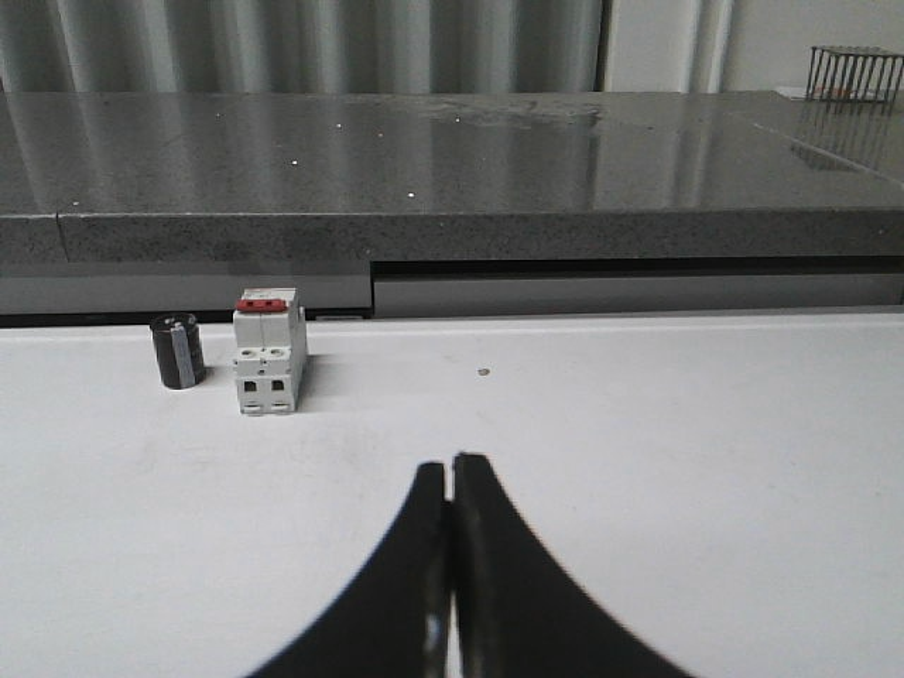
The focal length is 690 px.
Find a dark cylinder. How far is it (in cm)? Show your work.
Pixel: (177, 338)
Opposite edges: (171, 314), (186, 387)
Span in the image = sqrt((186 - 171)**2 + (387 - 314)**2) = 75 px
True span ~ 5.2 cm
Depth = focal length * true span / span in the image = 690 * 5.2 / 75 = 47.8 cm
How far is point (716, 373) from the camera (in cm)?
50.6
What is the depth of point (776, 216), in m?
0.536
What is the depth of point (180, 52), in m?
1.004
